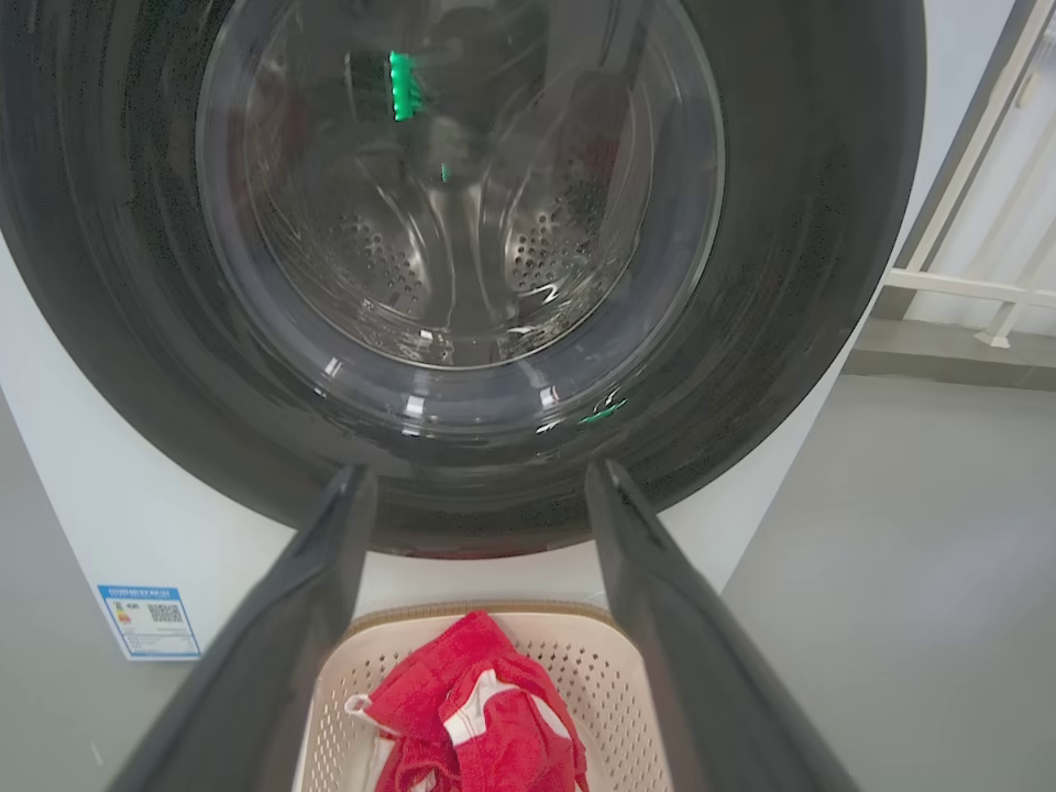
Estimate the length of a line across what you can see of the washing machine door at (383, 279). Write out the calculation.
Actual span ≈ 47.3 cm
Opposite edges: (24, 279), (879, 279)
Span in pixels = 879 - 24 = 855 px
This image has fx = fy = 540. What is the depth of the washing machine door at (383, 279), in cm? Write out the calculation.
Depth = focal length × actual span / span in pixels = 540 × 47.3 / 855 = 29.9 cm
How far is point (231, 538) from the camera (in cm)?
44.5
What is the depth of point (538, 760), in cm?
35.8
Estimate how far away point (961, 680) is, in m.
0.61
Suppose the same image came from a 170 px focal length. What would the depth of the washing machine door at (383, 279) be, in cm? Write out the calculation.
Depth = focal length × actual span / span in pixels = 170 × 47.3 / 855 = 9.4 cm
